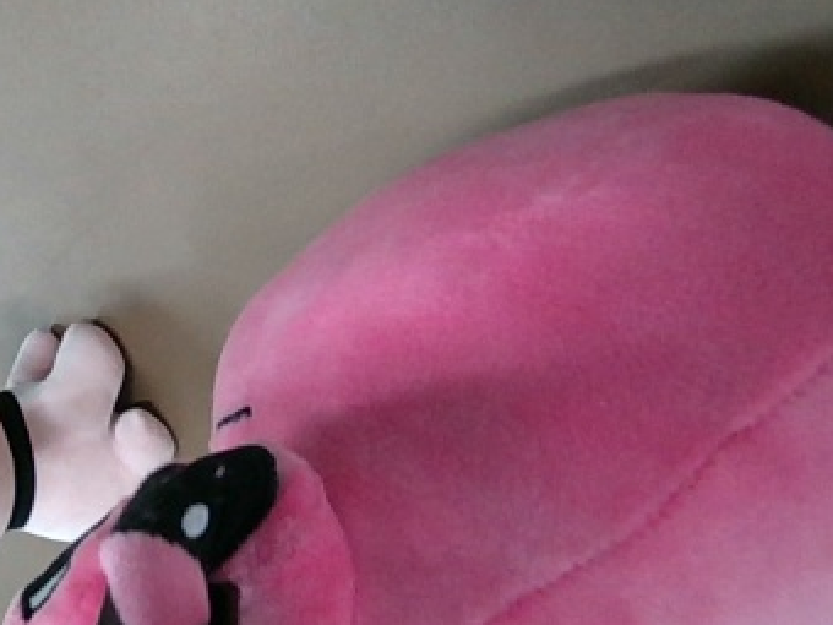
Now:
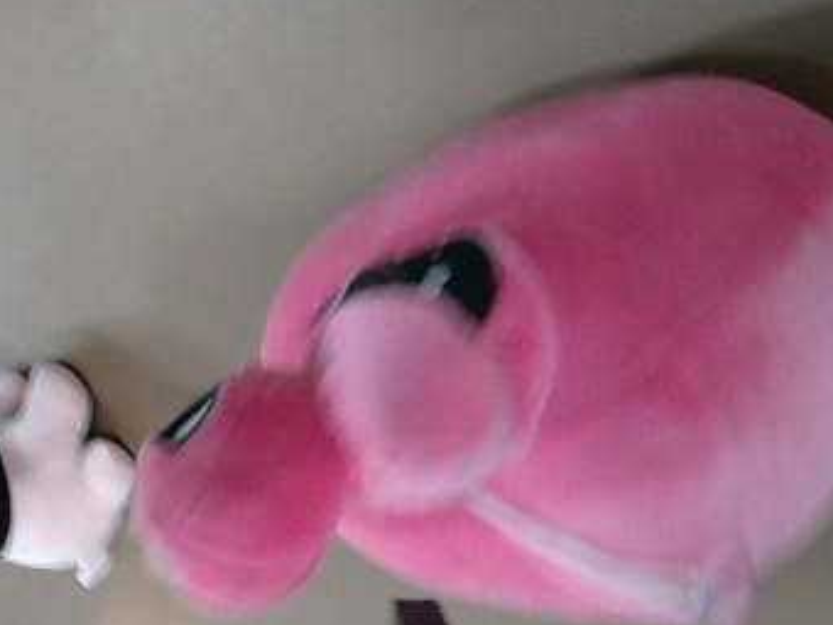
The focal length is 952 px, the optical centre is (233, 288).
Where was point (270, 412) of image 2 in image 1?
moved
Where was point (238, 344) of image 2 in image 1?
hidden
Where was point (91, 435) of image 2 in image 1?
[124, 402]
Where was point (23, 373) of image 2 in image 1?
[56, 332]
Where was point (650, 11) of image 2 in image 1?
out of view
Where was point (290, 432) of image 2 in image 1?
moved
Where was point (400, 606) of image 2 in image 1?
on the gripper
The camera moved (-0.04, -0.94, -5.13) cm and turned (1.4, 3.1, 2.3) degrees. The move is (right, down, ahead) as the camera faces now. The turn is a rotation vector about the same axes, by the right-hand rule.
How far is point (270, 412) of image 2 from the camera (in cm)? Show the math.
In image 1: it moved, so can't triangulate
Depth by eye ≈ 20.6 cm
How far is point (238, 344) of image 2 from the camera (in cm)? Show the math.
In image 1: hidden, so can't triangulate
Depth by eye ≈ 46.4 cm
